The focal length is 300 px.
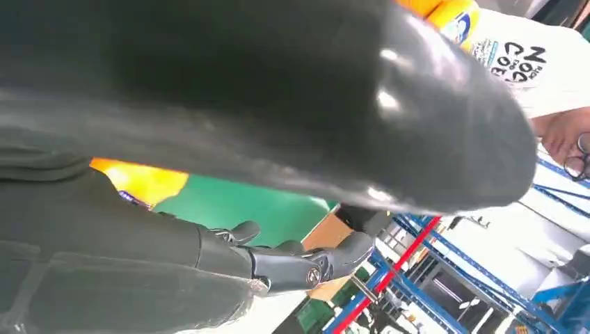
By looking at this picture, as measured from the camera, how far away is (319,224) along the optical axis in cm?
86.2

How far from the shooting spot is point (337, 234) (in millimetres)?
846

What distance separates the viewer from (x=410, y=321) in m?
3.147
